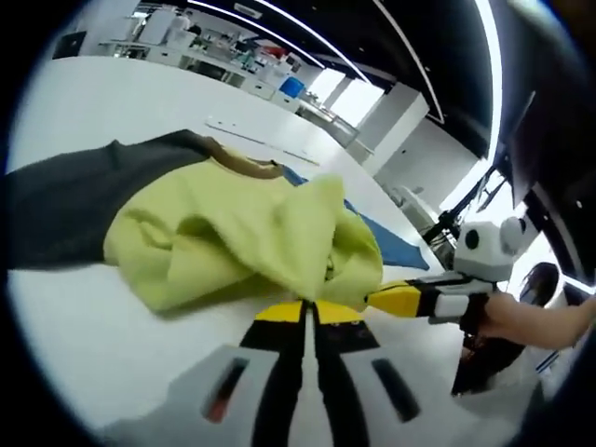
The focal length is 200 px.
1. Guess how far the brown collar at pixel (246, 165) is from the lens. In m, please. Tell me briefly.
The camera is 0.249 meters from the brown collar at pixel (246, 165).
2. How far is the thin pale strip at pixel (251, 140) from me, looking through this camera, in m? Tell me briefly.
Around 0.361 meters.
3. Estimate how far from the lens the spot at (407, 310) is. In m, please. Tell me briefly.
Estimated at 0.146 meters.
4. Estimate depth: the spot at (426, 195). In m, please. Tell me briefly.
That's 4.229 meters.
5. depth of the spot at (311, 386)
In m, please. Tell me briefly.
The depth is 0.105 meters.
